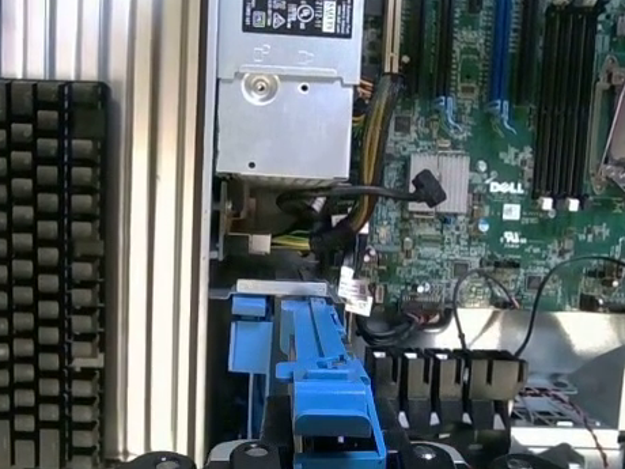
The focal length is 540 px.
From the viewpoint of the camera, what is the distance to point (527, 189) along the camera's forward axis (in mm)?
418

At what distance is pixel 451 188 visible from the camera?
40.0 cm

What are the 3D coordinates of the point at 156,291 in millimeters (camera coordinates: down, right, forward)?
(45, -122, 412)

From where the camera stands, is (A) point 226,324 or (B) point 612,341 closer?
(A) point 226,324

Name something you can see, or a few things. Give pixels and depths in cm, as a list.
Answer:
- keyboard (16, 299): 37.0 cm
- blue rail (334, 407): 12.1 cm

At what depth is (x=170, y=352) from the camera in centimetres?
41.3

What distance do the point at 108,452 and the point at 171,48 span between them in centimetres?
31.9

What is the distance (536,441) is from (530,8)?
30.5cm

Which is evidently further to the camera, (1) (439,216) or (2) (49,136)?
(1) (439,216)

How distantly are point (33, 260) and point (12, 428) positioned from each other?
0.128 m

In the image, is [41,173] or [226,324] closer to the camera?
[226,324]

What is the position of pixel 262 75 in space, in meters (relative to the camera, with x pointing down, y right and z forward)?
(-0.073, -0.023, 0.249)

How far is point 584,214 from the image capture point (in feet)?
1.390

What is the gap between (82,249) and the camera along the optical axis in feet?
1.238

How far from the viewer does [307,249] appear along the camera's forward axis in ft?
1.094

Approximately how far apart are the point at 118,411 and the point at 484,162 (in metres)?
0.345

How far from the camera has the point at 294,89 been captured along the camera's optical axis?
25.1cm

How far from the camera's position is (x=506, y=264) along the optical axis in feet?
1.359
